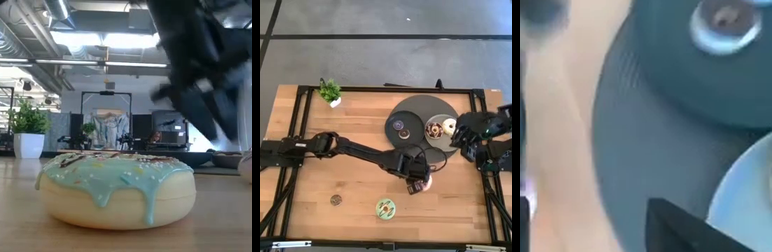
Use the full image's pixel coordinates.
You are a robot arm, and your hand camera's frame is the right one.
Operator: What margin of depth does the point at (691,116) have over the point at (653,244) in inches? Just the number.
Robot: 11.7
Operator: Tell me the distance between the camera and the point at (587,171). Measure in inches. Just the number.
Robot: 15.2
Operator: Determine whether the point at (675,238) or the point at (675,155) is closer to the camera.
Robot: point at (675,238)
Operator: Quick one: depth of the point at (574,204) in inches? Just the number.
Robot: 14.9
